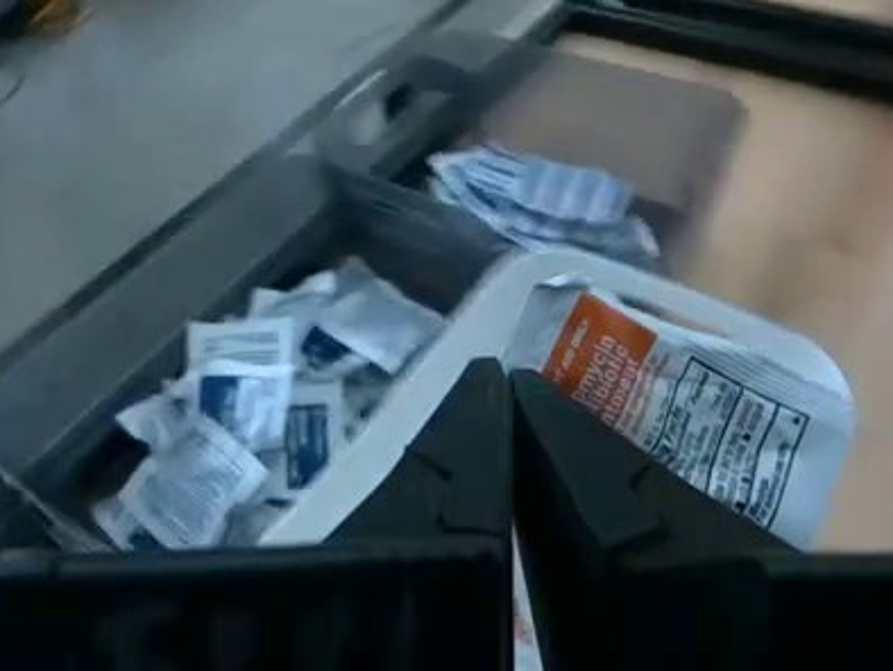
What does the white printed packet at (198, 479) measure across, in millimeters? 51 mm
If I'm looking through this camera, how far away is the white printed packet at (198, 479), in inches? It's roughly 11.9 in from the lens.
